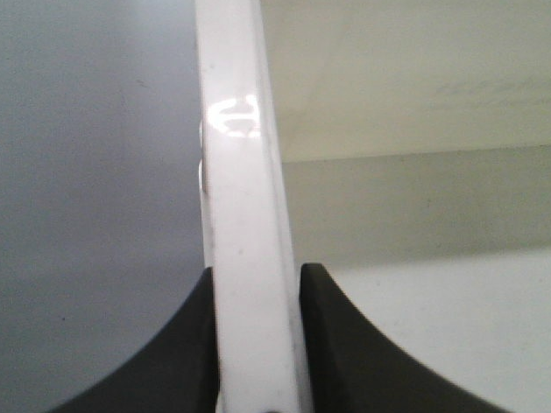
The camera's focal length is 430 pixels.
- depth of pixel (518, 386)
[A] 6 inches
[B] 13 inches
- [B]
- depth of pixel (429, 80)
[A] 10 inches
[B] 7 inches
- [A]
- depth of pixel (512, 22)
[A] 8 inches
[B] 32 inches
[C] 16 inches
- [A]
